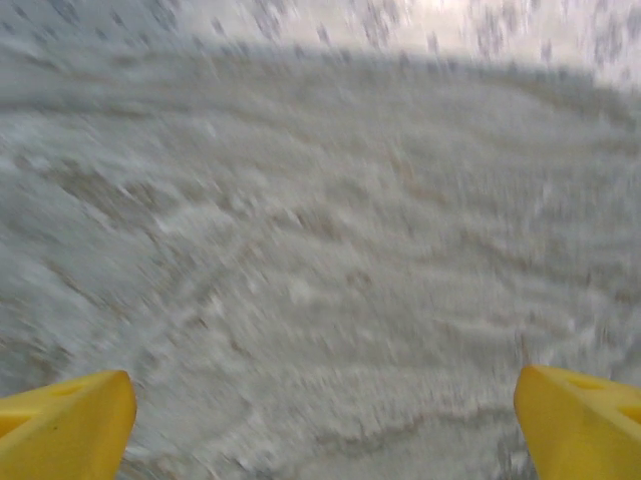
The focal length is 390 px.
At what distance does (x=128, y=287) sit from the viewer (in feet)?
0.776

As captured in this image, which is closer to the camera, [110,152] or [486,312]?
[486,312]

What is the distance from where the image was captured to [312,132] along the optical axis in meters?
0.332

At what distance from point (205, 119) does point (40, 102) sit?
15.9 centimetres

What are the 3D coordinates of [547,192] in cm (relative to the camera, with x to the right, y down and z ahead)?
(16.9, -3.5, 28.9)

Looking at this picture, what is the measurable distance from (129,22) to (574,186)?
1.554 ft

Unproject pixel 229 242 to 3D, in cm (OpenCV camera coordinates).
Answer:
(-6.0, 0.1, 25.9)

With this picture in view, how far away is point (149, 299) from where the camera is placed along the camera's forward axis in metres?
0.231

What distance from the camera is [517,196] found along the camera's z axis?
28.7 cm

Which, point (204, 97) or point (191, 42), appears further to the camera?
point (191, 42)

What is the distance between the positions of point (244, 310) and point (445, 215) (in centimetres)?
15.2

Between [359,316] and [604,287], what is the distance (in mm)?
154

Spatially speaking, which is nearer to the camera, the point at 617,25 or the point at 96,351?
the point at 96,351

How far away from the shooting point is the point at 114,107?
35.3cm

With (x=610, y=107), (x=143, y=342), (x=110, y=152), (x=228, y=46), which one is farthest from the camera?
(x=228, y=46)

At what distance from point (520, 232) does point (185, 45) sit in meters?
0.389

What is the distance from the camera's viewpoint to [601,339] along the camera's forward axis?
0.218 m

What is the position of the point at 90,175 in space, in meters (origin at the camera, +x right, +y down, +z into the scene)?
(-0.175, -0.049, 0.297)

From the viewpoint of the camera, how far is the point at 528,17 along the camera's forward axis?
1.241ft

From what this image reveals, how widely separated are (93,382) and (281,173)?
231mm

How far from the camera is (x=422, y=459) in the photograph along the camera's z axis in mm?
180

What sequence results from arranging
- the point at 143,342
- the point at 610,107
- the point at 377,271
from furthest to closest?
the point at 610,107 > the point at 377,271 > the point at 143,342

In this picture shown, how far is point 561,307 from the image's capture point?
230 millimetres
